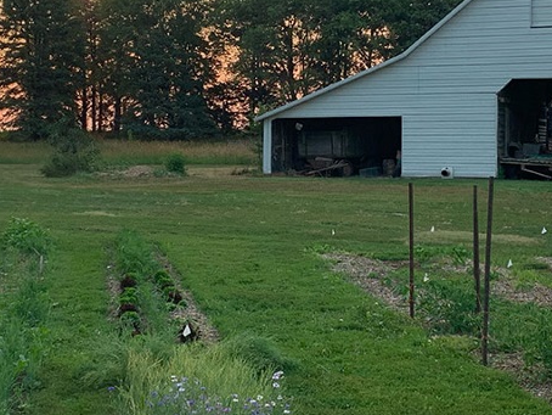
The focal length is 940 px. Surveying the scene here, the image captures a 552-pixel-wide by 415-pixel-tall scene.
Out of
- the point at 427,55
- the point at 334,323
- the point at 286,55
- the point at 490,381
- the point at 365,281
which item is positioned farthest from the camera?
the point at 286,55

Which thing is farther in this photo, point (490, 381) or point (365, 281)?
point (365, 281)

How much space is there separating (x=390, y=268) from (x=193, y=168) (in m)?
27.5

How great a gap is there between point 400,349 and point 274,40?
178 ft

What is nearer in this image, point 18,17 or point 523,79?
point 523,79

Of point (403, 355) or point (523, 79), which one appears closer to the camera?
point (403, 355)

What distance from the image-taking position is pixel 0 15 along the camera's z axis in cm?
7123

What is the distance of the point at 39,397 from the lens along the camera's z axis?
20.4 ft

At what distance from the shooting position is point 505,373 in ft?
22.8

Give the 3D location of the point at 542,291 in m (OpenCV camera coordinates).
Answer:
(2.89, 0.90, 10.23)

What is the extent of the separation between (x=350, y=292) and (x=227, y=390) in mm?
4861

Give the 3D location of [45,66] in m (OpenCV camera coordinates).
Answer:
(-16.28, -9.96, 65.78)

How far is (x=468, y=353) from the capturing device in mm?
7541

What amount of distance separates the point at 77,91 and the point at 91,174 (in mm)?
39597

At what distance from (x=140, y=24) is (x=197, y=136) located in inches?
385

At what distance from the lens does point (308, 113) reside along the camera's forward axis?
109ft

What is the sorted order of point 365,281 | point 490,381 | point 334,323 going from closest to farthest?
point 490,381, point 334,323, point 365,281

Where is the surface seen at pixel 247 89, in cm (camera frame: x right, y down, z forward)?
(-202, -835, 6603)

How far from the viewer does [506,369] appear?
7.12 meters

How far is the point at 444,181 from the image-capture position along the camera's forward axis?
29496 millimetres

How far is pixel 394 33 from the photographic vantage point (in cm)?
5667

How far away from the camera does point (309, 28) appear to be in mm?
60126

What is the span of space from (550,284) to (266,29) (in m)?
51.2
